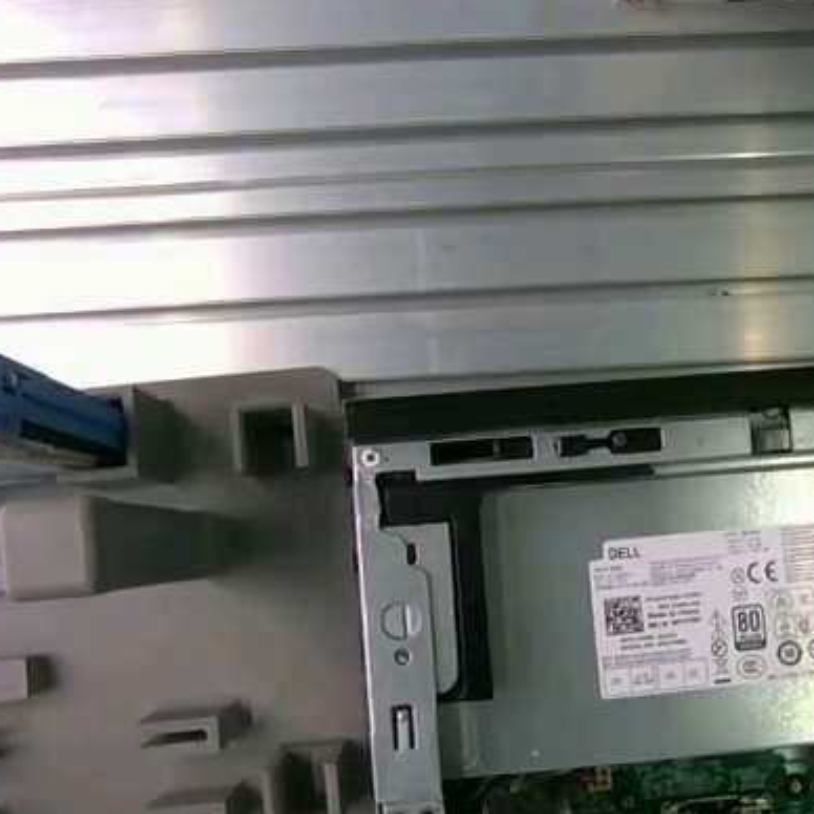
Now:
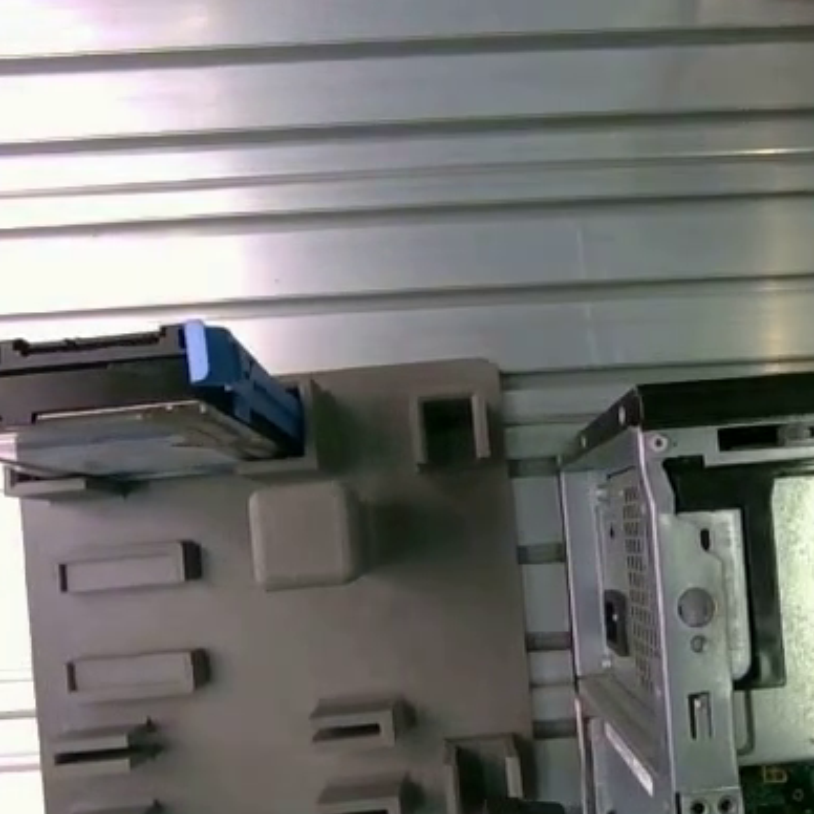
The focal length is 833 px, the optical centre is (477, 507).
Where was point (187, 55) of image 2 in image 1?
[33, 67]
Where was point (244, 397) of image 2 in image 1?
[2, 411]
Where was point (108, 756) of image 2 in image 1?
out of view
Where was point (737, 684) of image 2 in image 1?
[442, 697]
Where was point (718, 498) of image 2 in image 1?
[427, 512]
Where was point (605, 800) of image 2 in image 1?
hidden
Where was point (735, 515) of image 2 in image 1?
[443, 529]
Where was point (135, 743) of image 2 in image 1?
out of view
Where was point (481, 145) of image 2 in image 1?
[324, 156]
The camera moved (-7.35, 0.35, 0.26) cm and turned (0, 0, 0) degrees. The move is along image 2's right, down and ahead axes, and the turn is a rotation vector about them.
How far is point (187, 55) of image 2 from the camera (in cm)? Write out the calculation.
Same point in image 1: (33, 67)
Lens distortion: small
With the camera's turn undone = (33, 67) rotated by (0, 0, 0) degrees = (33, 67)
Disparity in x = 33 - 187 = -154 px
Pixels from centre = 33 - 477 = -444 px
Depth = (focal length · move right - pixels from centre · move ahead) / disparity = (833 · (-7.35) - (-444) · 0.26) / (-154) = (-6122.55 - (-115.44)) / (-154) = -6007.11 / (-154) = 39.0 cm
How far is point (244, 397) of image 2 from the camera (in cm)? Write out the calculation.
Same point in image 1: (2, 411)
Lens distortion: small
With the camera's turn undone = (2, 411) rotated by (0, 0, 0) degrees = (2, 411)
Disparity in x = 2 - 244 = -242 px
Pixels from centre = 2 - 477 = -475 px
Depth = (focal length · move right - pixels from centre · move ahead) / disparity = (833 · (-7.35) - (-475) · 0.26) / (-242) = (-6122.55 - (-123.5)) / (-242) = -5999.05 / (-242) = 24.8 cm
